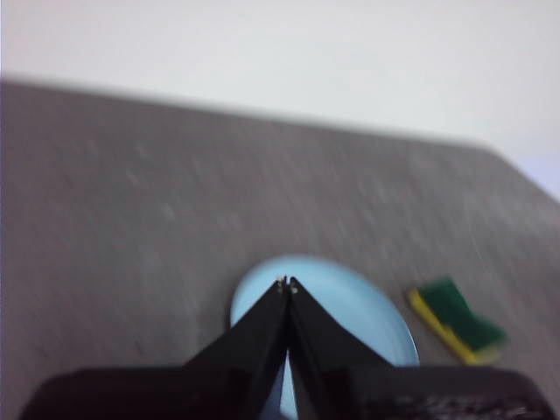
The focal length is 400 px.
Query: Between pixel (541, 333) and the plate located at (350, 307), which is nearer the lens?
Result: The plate located at (350, 307)
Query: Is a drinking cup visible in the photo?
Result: No, no drinking cup is visible in the photo.
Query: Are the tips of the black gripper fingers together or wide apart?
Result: The tips of the gripper fingers are together.
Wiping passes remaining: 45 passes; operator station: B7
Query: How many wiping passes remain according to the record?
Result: 45 passes
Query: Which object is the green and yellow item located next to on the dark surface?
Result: The light blue plate
